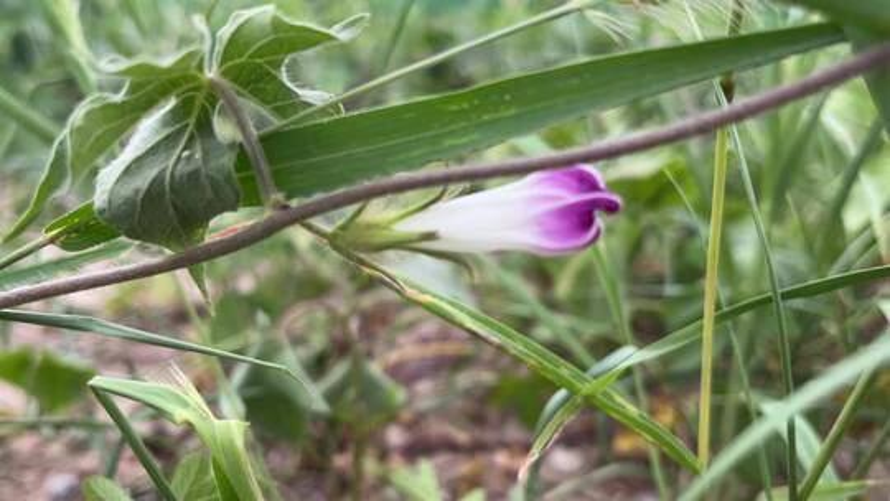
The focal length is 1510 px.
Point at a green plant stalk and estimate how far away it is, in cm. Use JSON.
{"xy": [712, 297], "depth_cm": 24.6}
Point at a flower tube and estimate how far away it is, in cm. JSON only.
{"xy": [521, 215], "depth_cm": 22.0}
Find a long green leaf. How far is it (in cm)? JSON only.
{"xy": [491, 111], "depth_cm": 20.8}
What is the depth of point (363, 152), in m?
0.214
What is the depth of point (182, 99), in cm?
22.0
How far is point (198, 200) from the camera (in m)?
0.215
